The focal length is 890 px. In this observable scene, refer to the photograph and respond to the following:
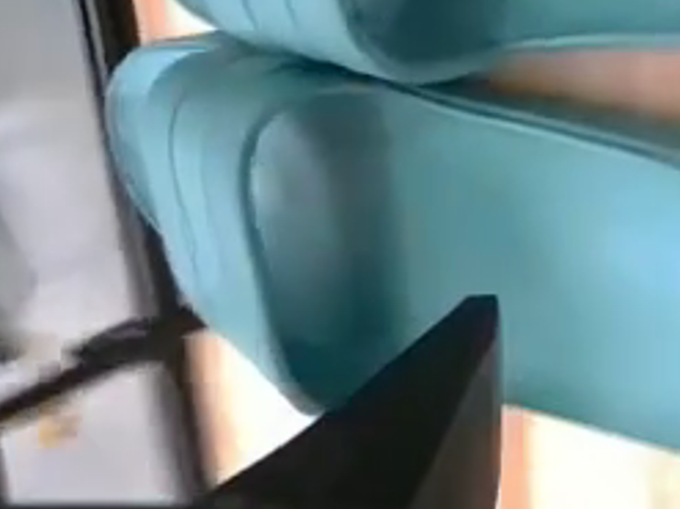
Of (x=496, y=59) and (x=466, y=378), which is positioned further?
(x=496, y=59)

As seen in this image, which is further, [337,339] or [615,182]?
[337,339]

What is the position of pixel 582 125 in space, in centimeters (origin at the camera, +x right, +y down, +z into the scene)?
(5.6, -3.0, 19.8)

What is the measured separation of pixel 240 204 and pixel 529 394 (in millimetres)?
92

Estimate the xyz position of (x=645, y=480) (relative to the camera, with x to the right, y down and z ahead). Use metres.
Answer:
(0.111, 0.083, 0.317)

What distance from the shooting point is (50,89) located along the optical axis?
219.6cm

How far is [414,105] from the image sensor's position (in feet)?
0.77

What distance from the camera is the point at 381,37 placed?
0.22 metres

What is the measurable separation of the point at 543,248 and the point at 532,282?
1.1 centimetres

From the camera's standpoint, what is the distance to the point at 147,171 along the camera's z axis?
11.64 inches

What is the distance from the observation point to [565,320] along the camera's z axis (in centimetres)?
22.2

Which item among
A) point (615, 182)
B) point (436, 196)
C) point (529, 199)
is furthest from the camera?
point (436, 196)

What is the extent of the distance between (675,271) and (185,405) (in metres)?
0.40

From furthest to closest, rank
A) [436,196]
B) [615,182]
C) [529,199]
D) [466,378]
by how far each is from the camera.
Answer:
1. [436,196]
2. [529,199]
3. [615,182]
4. [466,378]

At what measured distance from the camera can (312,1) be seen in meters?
0.21

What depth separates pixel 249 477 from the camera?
6.8 centimetres

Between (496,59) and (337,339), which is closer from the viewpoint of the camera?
(496,59)

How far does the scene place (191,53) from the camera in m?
0.28

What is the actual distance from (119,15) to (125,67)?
0.409 feet

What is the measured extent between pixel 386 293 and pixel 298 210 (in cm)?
3.9

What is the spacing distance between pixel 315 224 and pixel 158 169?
6.3 cm

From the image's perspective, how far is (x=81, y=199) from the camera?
2.28m

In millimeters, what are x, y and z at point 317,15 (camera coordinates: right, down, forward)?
(-5, -57, 212)
